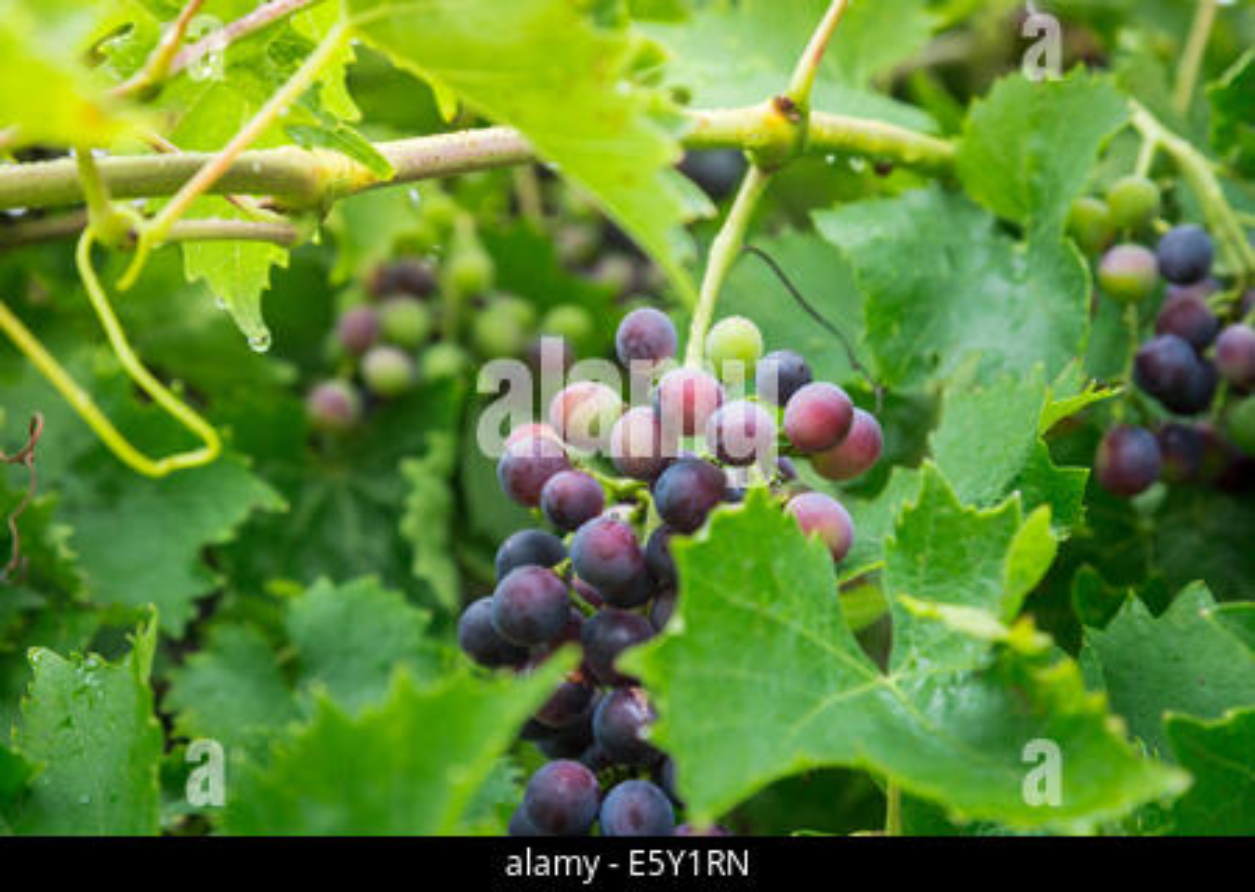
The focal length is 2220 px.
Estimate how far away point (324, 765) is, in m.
0.393
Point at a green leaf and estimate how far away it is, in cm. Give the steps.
Position in the image: (854, 712)
Edges: (670, 628), (1183, 779)
Size in the image = sqrt((1183 - 670)^2 + (779 - 628)^2) = 535 px
Physical size ≈ 10.2 cm
Distance from the camera = focal length * physical size / size in the image = 2220 * 10.2 / 535 = 42.3 cm
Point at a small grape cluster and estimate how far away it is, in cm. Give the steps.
Position in the image: (631, 547)
Edges: (514, 832), (743, 319)
Size in the image = sqrt((743 - 514)^2 + (832 - 319)^2) = 562 px
Physical size ≈ 12.1 cm
Distance from the camera = focal length * physical size / size in the image = 2220 * 12.1 / 562 = 47.8 cm
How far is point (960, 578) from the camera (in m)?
0.449
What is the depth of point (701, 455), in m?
0.478
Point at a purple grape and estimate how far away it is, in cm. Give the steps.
Position in the image: (606, 556)
Edges: (589, 522), (628, 589)
Size in the image = sqrt((628 - 589)^2 + (589 - 522)^2) = 78 px
Physical size ≈ 1.6 cm
Distance from the camera = focal length * physical size / size in the image = 2220 * 1.6 / 78 = 45.5 cm
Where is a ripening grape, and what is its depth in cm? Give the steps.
Position in the image: (818, 416)
Edges: (790, 441), (843, 394)
Size in the image = sqrt((843 - 790)^2 + (441 - 394)^2) = 71 px
Physical size ≈ 1.6 cm
Distance from the camera = focal length * physical size / size in the image = 2220 * 1.6 / 71 = 50.0 cm
